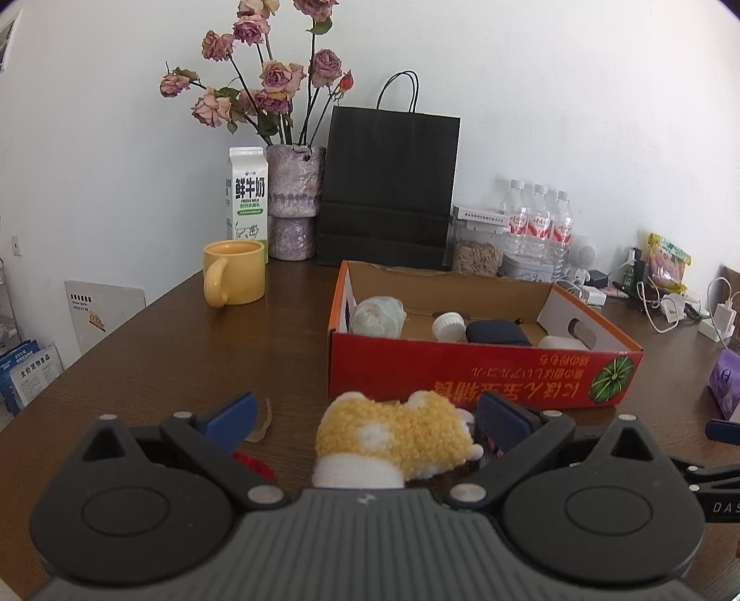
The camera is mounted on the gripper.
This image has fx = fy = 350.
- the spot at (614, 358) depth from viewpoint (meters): 0.276
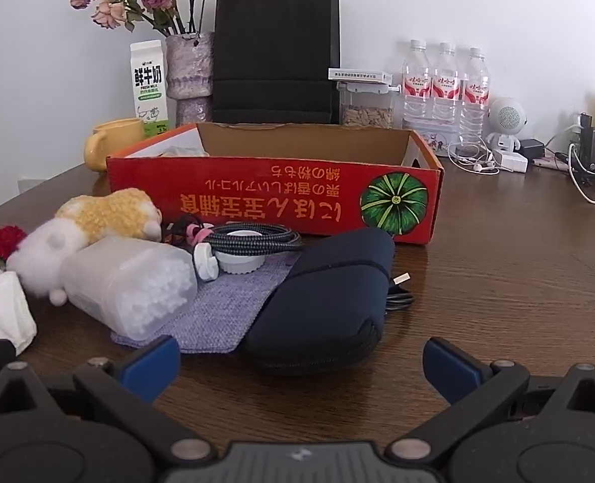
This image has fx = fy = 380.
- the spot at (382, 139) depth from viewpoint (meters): 0.503
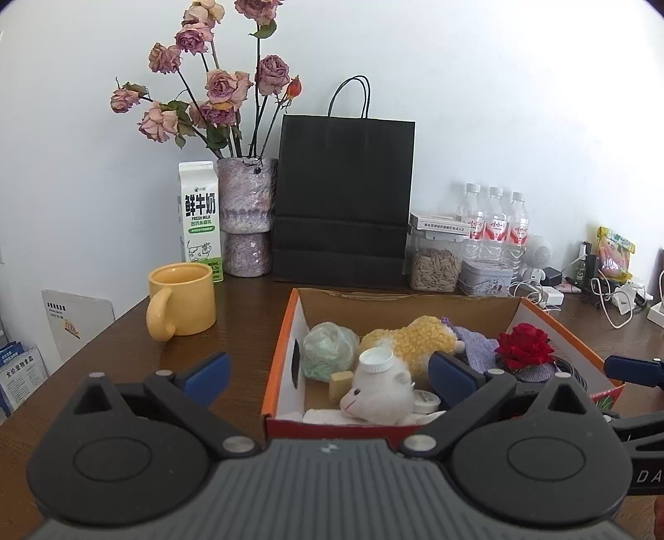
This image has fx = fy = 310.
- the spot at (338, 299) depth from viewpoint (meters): 0.385
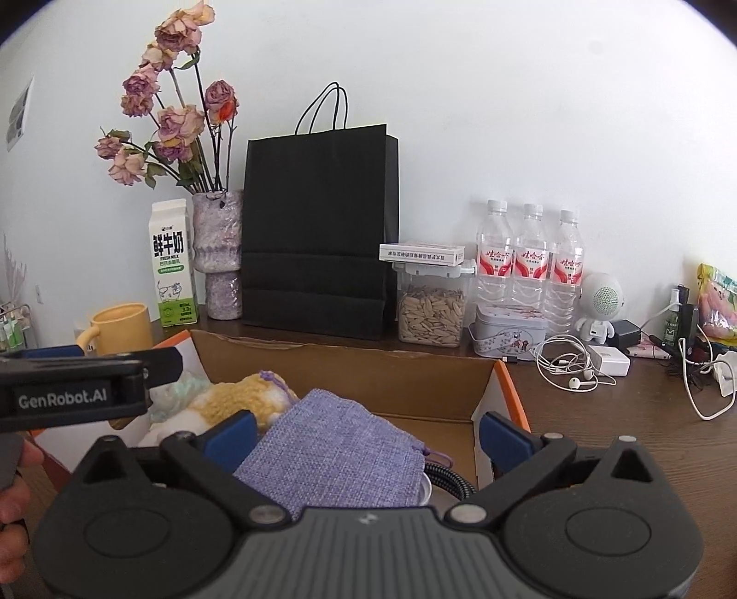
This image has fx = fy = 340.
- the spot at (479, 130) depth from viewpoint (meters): 0.484
